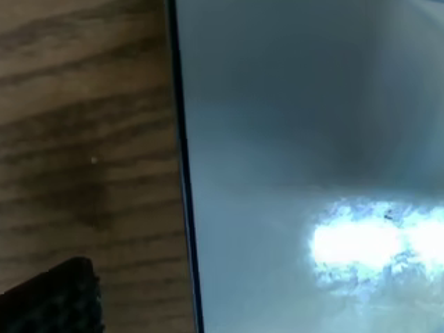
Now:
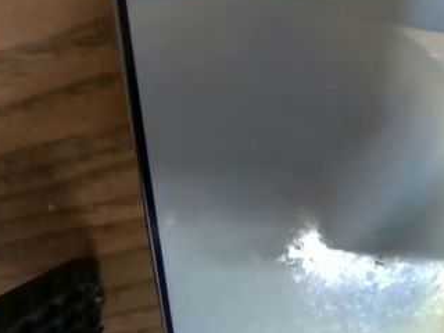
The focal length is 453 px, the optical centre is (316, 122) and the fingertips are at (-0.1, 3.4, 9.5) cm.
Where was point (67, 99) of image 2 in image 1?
[114, 61]
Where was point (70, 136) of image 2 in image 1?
[115, 95]
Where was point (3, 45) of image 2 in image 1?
[61, 10]
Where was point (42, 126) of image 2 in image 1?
[90, 85]
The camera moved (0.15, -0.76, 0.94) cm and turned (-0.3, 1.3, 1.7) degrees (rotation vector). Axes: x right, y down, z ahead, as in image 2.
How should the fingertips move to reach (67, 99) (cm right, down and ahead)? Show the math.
Match in image 1: (114, 61)
Lens distortion: small
With the camera's turn undone = (114, 61) rotated by (0.3, -1.3, -1.7) degrees = (100, 64)
Disparity in y = 64 - 99 = -35 px
Pixels from centre = 64 - 122 = -58 px
Depth = (focal length × move down - pixels from centre × move ahead) / disparity = (453 × (-0.76) - (-58) × 0.94) / (-35) = (-344.28 - (-54.52)) / (-35) = -289.76 / (-35) = 8.3 cm
Right of the camera = (x - centre x) × depth / focal length = (67 - 316) × 8.3 / 453 = -4.6 cm
Down from the camera = (y - centre y) × depth / focal length = (99 - 122) × 8.3 / 453 = -0.4 cm
From the fingertips = (right, down, depth) - fingertips = (-4.6, -0.4, 8.3) - (-0.1, 3.4, 9.5) = (-4.5, -3.8, -1.2) cm
Is that point where the fingertips would close? no
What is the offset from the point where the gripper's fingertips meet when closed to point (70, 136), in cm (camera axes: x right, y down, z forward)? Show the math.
Match in image 1: (115, 95)
Lens distortion: small
With the camera's turn undone = (115, 95) rotated by (0.3, -1.3, -1.7) degrees = (102, 99)
Disparity in y = 99 - 136 = -37 px
Pixels from centre = 99 - 122 = -23 px
Depth = (focal length × move down - pixels from centre × move ahead) / disparity = (453 × (-0.76) - (-23) × 0.94) / (-37) = (-344.28 - (-21.62)) / (-37) = -322.66 / (-37) = 8.7 cm
Right of the camera = (x - centre x) × depth / focal length = (70 - 316) × 8.7 / 453 = -4.7 cm
Down from the camera = (y - centre y) × depth / focal length = (136 - 122) × 8.7 / 453 = 0.3 cm
From the fingertips = (right, down, depth) - fingertips = (-4.7, 0.3, 8.7) - (-0.1, 3.4, 9.5) = (-4.6, -3.1, -0.8) cm
Is that point where the fingertips would close? no
